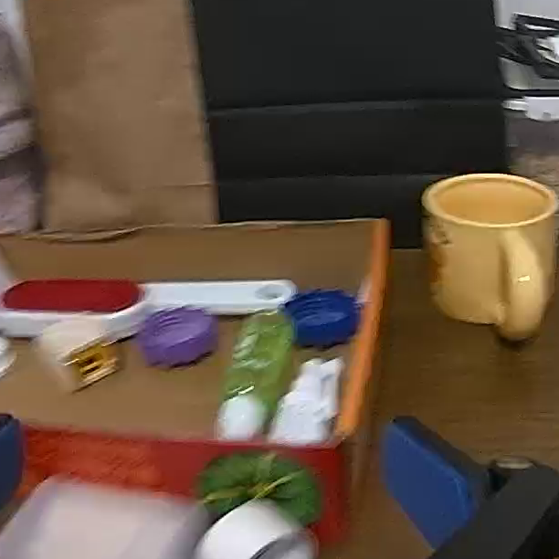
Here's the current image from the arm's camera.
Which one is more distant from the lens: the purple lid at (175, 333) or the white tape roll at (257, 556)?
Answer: Probably the purple lid.
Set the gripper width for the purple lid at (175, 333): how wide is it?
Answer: 5.3 centimeters or so.
